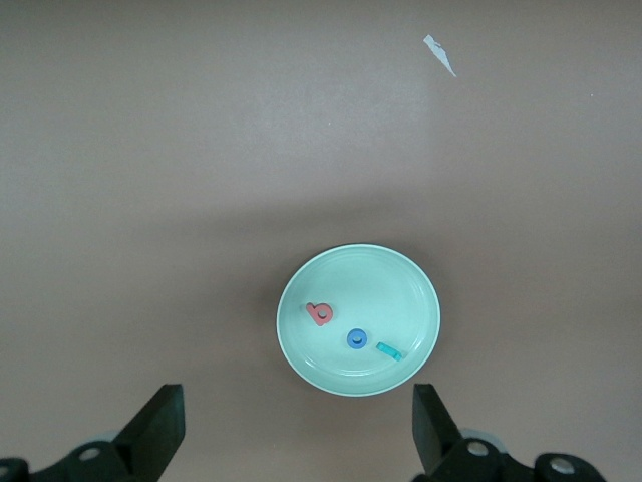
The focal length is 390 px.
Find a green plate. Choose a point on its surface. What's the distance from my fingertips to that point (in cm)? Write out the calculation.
Where the fingertips would meet: at (299, 392), depth ≈ 16.4 cm
Green plate: at (377, 293), depth ≈ 48.1 cm
Forward = object depth - fingertip depth = 48.1 - 16.4 = 31.7 cm
Right of the fingertips ≈ 7.6 cm
Down from the fingertips ≈ -0.3 cm
Straight-line distance = √(forward² + right² + down²) = √(31.7² + 7.6² + (-0.3)²) = 32.6 cm
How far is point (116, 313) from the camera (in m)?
0.481
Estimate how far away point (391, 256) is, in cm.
45.9
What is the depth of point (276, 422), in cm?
52.2
